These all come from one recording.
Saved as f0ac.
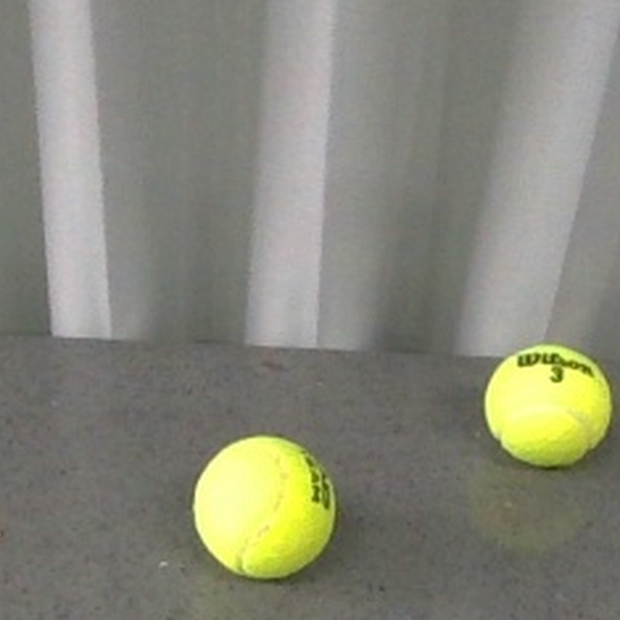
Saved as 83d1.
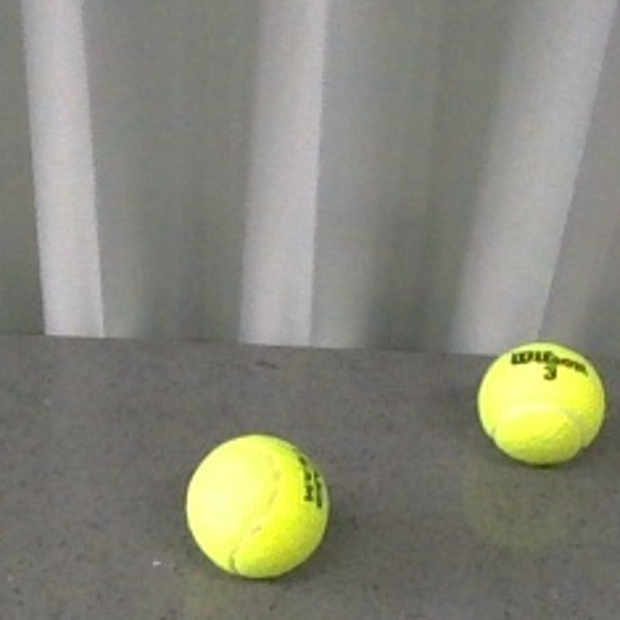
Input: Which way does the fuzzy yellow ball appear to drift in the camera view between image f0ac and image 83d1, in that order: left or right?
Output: right
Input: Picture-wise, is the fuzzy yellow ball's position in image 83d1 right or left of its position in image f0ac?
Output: right
